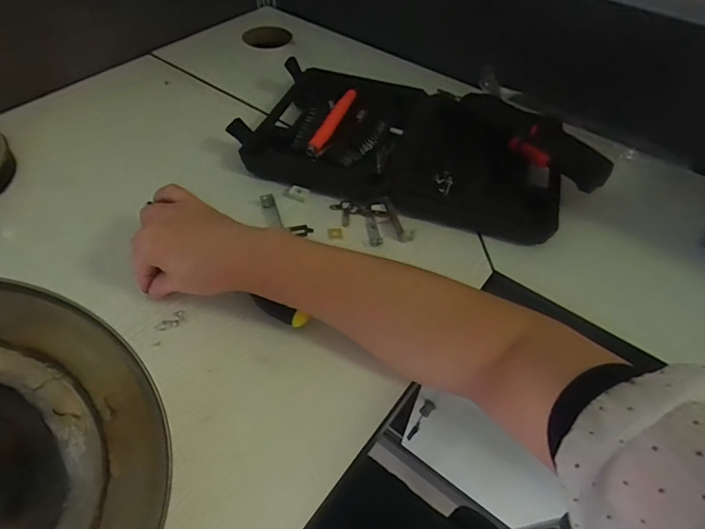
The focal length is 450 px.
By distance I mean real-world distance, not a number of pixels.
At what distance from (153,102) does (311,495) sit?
1.759 feet

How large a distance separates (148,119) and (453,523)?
0.635 m

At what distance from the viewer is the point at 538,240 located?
0.431m

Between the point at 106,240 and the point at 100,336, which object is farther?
the point at 106,240

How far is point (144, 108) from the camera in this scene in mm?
594

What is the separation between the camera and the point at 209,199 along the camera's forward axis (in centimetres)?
48.4

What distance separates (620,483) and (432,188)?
12.94 inches

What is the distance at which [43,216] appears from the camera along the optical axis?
47.3 centimetres

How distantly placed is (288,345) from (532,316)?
191 millimetres

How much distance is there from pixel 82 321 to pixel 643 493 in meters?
0.273

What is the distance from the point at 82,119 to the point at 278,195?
0.307 meters

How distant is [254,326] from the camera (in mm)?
375

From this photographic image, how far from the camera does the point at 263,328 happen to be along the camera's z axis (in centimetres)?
37.5

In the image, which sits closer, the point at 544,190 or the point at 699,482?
the point at 699,482

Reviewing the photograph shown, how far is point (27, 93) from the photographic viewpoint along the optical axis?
24.09 inches

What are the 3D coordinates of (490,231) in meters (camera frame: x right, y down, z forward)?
(0.141, -0.034, 0.456)

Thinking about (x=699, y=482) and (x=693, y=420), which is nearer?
(x=699, y=482)

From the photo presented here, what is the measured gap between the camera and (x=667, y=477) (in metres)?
0.209

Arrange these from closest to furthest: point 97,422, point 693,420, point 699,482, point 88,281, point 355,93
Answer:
point 97,422
point 699,482
point 693,420
point 88,281
point 355,93

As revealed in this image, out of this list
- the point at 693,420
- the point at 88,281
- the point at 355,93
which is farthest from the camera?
the point at 355,93

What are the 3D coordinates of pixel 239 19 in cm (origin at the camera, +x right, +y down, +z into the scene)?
(-19.1, -41.5, 75.5)

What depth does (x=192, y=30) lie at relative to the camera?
714 millimetres

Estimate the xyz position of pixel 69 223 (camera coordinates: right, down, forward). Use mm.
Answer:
(-293, -42, 461)
